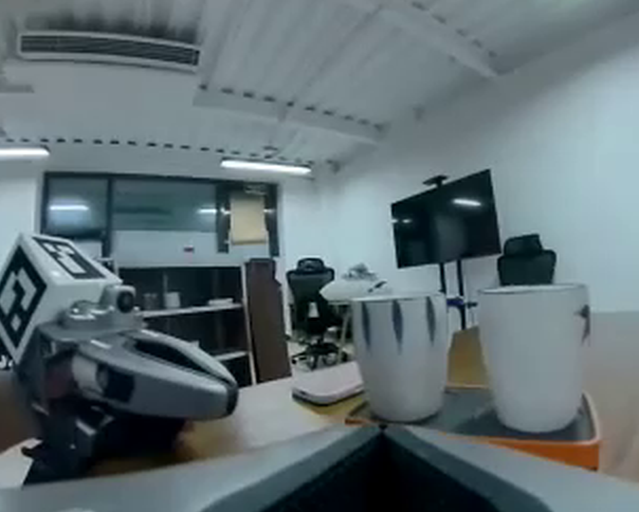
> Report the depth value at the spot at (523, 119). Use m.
2.378 m, roughly.
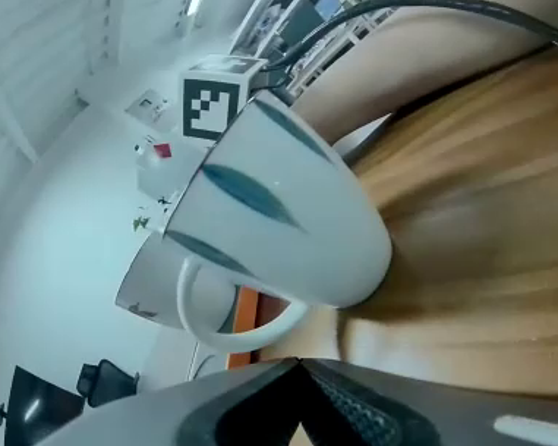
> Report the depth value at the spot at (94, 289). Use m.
1.880 m, roughly.
